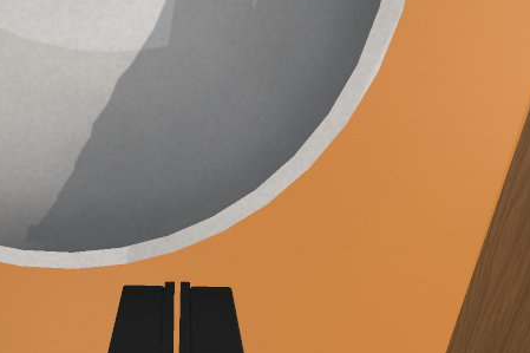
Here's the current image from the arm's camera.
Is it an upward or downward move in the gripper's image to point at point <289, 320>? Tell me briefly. Seen from the hand camera, aiming at point <289, 320> calls for a shift down.
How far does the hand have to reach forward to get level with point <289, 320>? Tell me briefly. Along the gripper's pointing direction, point <289, 320> lies ahead of the fingertips by 23 millimetres.
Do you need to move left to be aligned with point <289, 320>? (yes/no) No
